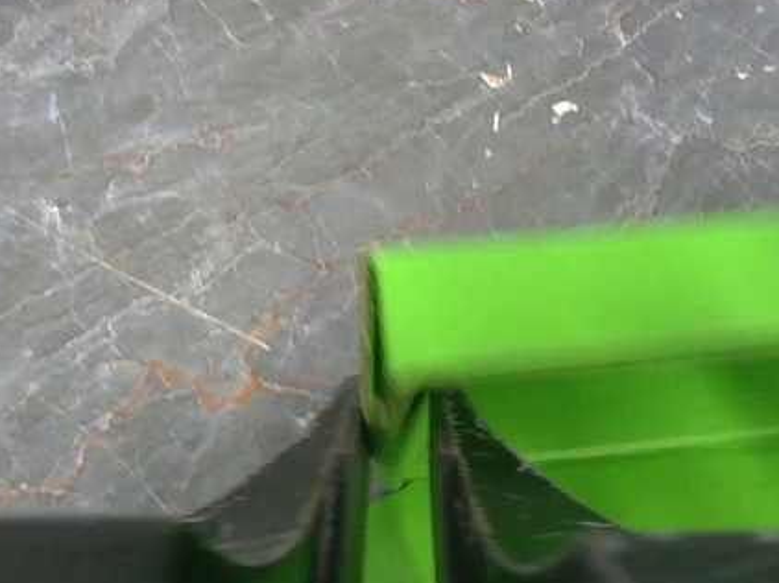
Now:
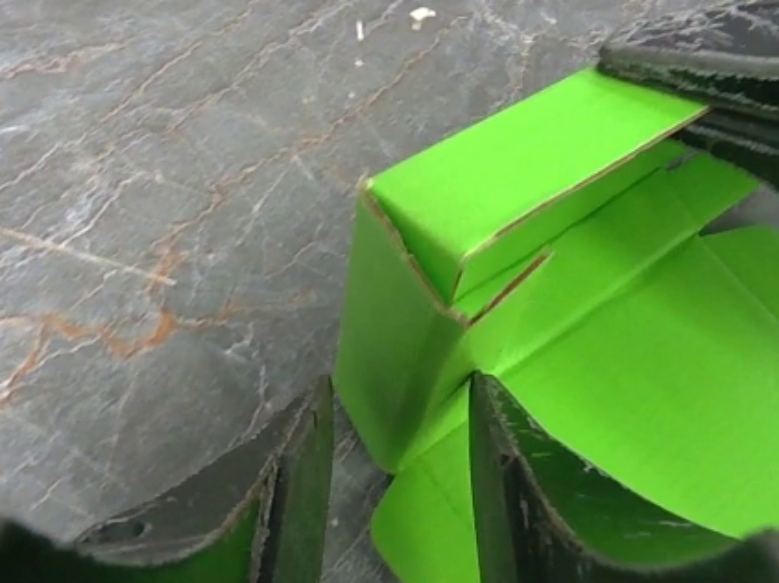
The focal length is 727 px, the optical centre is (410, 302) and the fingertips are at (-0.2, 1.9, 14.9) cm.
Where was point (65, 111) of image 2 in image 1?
[211, 181]
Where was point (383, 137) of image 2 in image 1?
[497, 229]
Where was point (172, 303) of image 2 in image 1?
[262, 367]
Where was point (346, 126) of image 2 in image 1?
[462, 215]
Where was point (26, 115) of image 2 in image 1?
[179, 182]
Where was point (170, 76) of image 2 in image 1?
[307, 156]
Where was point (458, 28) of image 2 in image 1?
[600, 124]
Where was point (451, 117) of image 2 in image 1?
[574, 214]
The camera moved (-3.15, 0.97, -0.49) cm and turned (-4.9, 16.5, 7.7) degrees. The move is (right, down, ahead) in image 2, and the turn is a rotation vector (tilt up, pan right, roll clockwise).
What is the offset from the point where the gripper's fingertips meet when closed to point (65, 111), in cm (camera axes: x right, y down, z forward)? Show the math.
Match in image 1: (211, 181)
Lens distortion: small
With the camera's turn undone = (211, 181) rotated by (4.9, -16.5, -7.7) degrees = (-69, 142)
Parallax in x = -69 - 65 = -134 px
Pixels from centre = -69 - 410 = -479 px
Depth = (focal length · move right - pixels from centre · move ahead) / parallax = (727 · (-3.15) - (-479) · (-0.49)) / (-134) = (-2290.05 - 234.71) / (-134) = -2524.76 / (-134) = 18.8 cm
Right of the camera = (x - centre x) · depth / focal length = (65 - 410) · 18.8 / 727 = -8.9 cm
Down from the camera = (y - centre y) · depth / focal length = (111 - 302) · 18.8 / 727 = -4.9 cm
From the fingertips = (right, down, depth) - fingertips = (-8.9, -4.9, 18.8) - (-0.2, 1.9, 14.9) = (-8.7, -6.8, 3.9) cm
Would closing now pinch that exact spot? no
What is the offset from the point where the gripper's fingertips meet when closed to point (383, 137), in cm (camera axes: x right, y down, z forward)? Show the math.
Match in image 1: (497, 229)
Lens distortion: small
With the camera's turn undone = (497, 229) rotated by (4.9, -16.5, -7.7) degrees = (271, 167)
Parallax in x = 271 - 383 = -112 px
Pixels from centre = 271 - 410 = -139 px
Depth = (focal length · move right - pixels from centre · move ahead) / parallax = (727 · (-3.15) - (-139) · (-0.49)) / (-112) = (-2290.05 - 68.11) / (-112) = -2358.16 / (-112) = 21.1 cm
Right of the camera = (x - centre x) · depth / focal length = (383 - 410) · 21.1 / 727 = -0.8 cm
Down from the camera = (y - centre y) · depth / focal length = (137 - 302) · 21.1 / 727 = -4.8 cm
From the fingertips = (right, down, depth) - fingertips = (-0.8, -4.8, 21.1) - (-0.2, 1.9, 14.9) = (-0.6, -6.7, 6.2) cm
Would closing now pinch that exact spot? no
